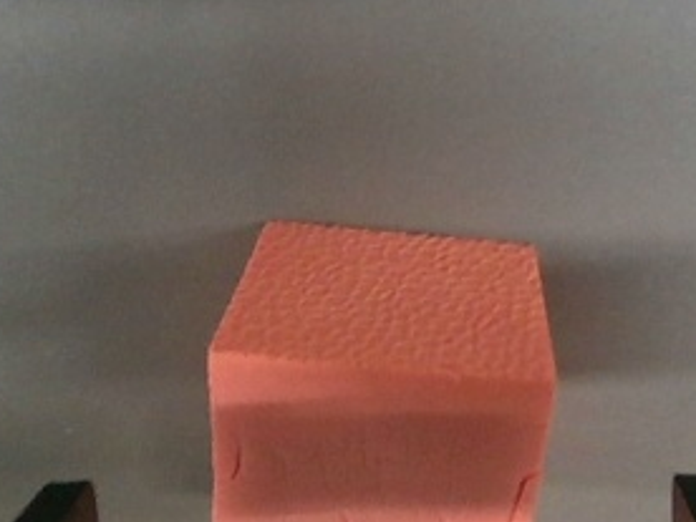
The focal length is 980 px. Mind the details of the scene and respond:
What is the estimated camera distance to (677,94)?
18.9cm

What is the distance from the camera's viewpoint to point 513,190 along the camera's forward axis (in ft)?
0.660

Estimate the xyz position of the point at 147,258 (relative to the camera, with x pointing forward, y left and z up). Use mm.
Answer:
(217, 43, 1)

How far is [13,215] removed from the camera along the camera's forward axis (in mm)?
217

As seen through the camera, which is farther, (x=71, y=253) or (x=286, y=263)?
(x=71, y=253)

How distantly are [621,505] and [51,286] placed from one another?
138 mm

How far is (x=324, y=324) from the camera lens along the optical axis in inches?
6.82

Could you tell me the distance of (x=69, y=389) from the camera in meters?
0.232

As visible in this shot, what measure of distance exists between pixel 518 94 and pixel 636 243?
41 millimetres

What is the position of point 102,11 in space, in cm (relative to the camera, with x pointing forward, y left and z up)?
(19.6, 4.9, 5.0)

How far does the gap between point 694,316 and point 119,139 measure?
0.128m

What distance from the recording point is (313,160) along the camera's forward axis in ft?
0.668

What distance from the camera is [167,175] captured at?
8.22 inches

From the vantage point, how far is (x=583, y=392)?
0.717ft

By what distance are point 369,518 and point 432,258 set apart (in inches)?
2.06

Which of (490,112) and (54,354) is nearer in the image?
(490,112)

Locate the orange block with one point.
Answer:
[377,480]

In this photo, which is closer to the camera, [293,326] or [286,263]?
[293,326]
